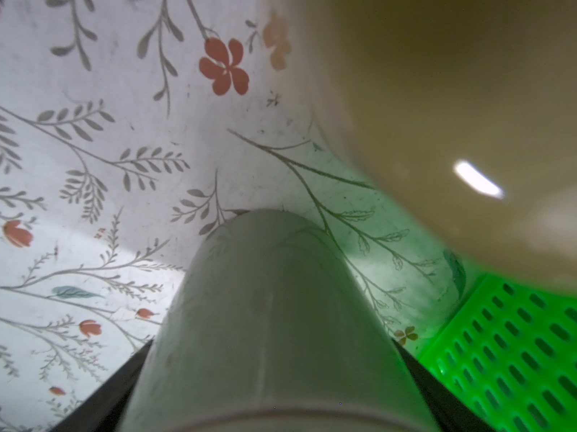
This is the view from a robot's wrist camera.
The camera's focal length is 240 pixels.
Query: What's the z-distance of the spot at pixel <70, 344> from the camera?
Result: 132 millimetres
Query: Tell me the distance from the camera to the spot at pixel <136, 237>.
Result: 110 millimetres
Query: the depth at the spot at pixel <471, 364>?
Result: 117 millimetres
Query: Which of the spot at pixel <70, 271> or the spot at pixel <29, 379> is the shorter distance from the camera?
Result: the spot at pixel <70, 271>
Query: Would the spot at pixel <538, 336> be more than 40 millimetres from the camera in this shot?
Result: yes
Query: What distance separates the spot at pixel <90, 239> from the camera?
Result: 109 millimetres
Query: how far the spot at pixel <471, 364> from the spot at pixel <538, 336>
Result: 31 millimetres
